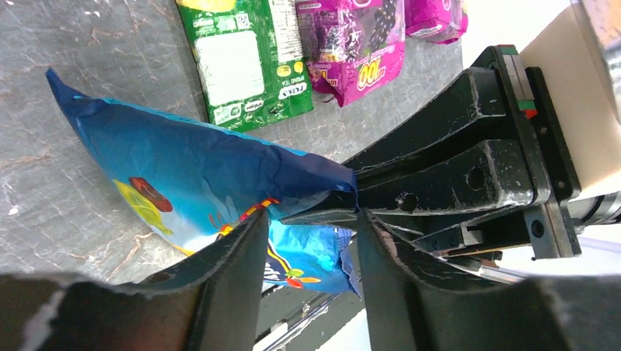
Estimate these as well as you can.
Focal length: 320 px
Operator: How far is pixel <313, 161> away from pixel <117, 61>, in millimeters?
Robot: roughly 201 millimeters
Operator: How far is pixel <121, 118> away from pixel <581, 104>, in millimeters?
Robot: roughly 198 millimeters
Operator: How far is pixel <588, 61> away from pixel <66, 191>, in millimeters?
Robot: roughly 299 millimeters
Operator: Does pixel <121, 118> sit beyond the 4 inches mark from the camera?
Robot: yes
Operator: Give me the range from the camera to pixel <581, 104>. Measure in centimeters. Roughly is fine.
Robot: roughly 10 centimeters
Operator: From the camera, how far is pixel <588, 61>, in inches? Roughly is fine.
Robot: roughly 4 inches
